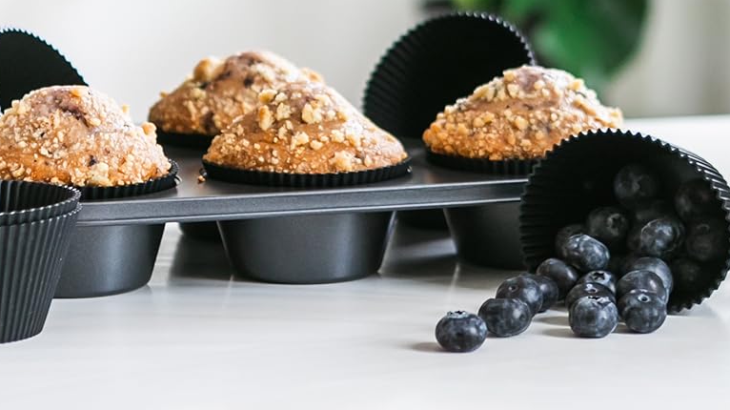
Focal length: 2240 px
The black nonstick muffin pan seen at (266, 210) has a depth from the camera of 76.3 centimeters.
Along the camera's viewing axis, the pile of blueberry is 76.1 centimeters out.
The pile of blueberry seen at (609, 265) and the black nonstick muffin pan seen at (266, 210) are 11.8 centimeters apart.
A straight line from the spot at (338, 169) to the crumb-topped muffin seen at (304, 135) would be 1.8 centimeters long.
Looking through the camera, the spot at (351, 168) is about 78.6 centimeters away.
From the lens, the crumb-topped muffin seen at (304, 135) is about 79.1 centimeters away.
